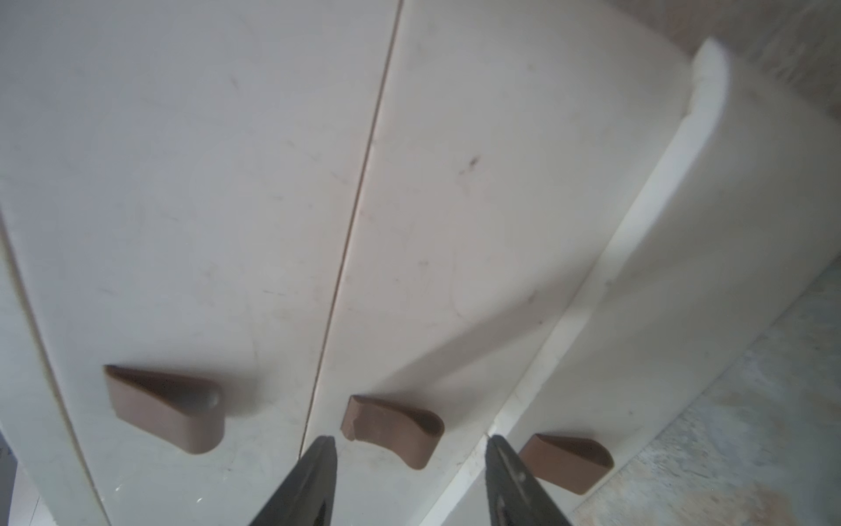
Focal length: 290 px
wrist-cam gripper alignment to the shut drawers at <181, 228>: left by 56 mm and up by 66 mm
gripper advance to level with the shut drawers at <181, 228>: 6 mm
